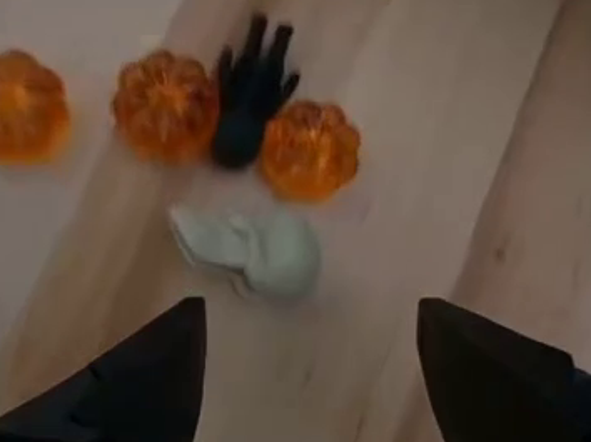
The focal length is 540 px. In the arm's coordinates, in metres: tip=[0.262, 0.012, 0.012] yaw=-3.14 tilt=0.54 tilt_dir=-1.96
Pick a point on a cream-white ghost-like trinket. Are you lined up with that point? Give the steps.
Cream-white ghost-like trinket: at (262, 247)
Going straight down, the gripper lands at: (297, 325)
Error right in the image ≈ -0.009 m
Error up in the image ≈ 0.019 m
Image right, in the arm's axes = (cos(yaw), sin(yaw)) = (cos(-3.14), sin(-3.14)) = (-1.000, -0.002)
Image up, in the arm's axes = (-sin(yaw), cos(yaw)) = (0.002, -1.000)
Move = error right · image right + error up · image up = -0.009 · (-1.000, -0.002) + 0.019 · (0.002, -1.000) = (0.009, -0.019) m
New position = tip + move = (0.262, 0.012) + (0.009, -0.019) = (0.271, -0.007) m
Distance to move = √(0.009² + (-0.019)²) = 0.021 m
Lined up (within 0.02 m)? 0.021 ≥ 0.02, so no
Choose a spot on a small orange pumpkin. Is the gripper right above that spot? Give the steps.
Small orange pumpkin: at (311, 145)
Going straight down, the gripper lands at: (297, 325)
Error right in the image ≈ 0.001 m
Error up in the image ≈ 0.042 m
Image right, in the arm's axes = (cos(yaw), sin(yaw)) = (cos(-3.14), sin(-3.14)) = (-1.000, -0.002)
Image up, in the arm's axes = (-sin(yaw), cos(yaw)) = (0.002, -1.000)
Move = error right · image right + error up · image up = 0.001 · (-1.000, -0.002) + 0.042 · (0.002, -1.000) = (-0.001, -0.042) m
New position = tip + move = (0.262, 0.012) + (-0.001, -0.042) = (0.261, -0.030) m
Distance to move = √((-0.001)² + (-0.042)²) = 0.042 m
Lined up (within 0.02 m)? 0.042 ≥ 0.02, so no
